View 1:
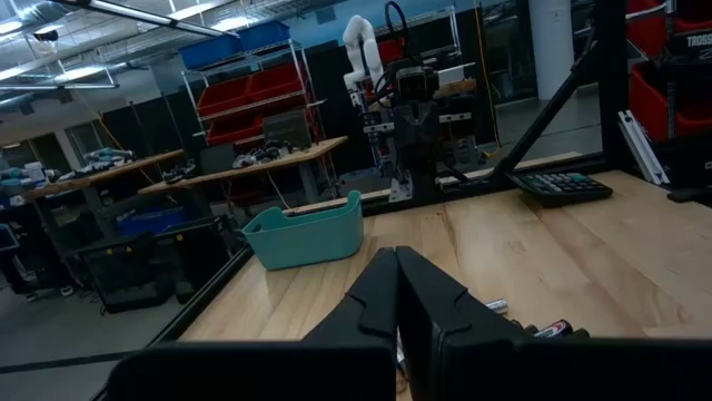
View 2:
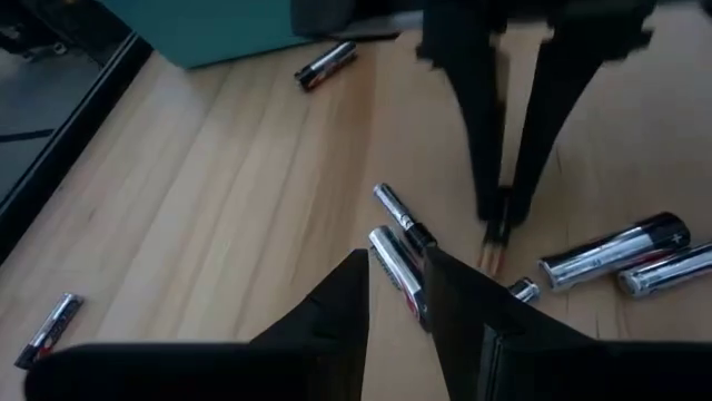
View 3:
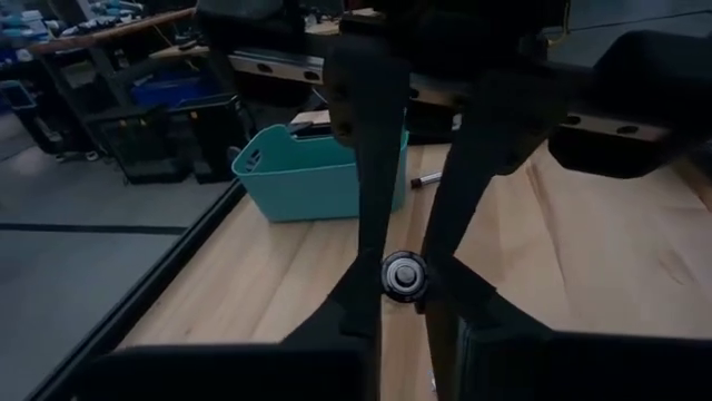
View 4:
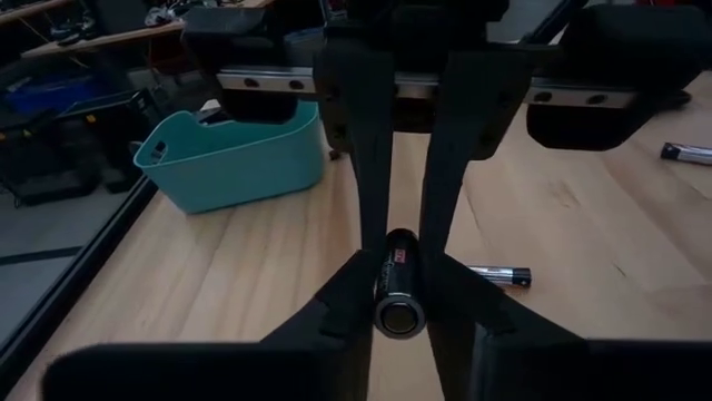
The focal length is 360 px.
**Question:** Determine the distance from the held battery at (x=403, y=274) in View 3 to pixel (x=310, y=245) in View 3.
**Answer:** ~0.30m

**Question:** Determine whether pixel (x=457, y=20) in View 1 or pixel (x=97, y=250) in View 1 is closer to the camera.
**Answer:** The closer one is pixel (x=97, y=250) in View 1.

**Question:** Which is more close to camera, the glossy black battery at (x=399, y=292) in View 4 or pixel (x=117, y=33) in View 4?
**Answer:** The glossy black battery at (x=399, y=292) in View 4 sits closer.

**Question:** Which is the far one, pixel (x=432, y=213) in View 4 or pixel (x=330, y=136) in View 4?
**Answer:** I think pixel (x=330, y=136) in View 4.

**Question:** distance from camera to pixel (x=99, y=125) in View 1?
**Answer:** Depth: 4.39m.

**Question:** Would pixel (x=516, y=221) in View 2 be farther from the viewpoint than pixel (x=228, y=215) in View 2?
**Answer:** no

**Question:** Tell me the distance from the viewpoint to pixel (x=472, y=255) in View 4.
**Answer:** Depth: 0.29m.

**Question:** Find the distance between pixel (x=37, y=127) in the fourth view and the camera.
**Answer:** About 2.02m.

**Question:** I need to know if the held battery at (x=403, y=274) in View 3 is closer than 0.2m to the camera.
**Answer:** yes

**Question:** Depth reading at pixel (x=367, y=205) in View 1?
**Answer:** Somewhere near 0.80m.

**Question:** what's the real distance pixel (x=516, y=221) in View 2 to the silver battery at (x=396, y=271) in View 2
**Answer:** 0.06m

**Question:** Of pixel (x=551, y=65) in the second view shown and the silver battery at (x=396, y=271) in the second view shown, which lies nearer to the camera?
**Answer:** Pretty sure it's pixel (x=551, y=65) in the second view shown.

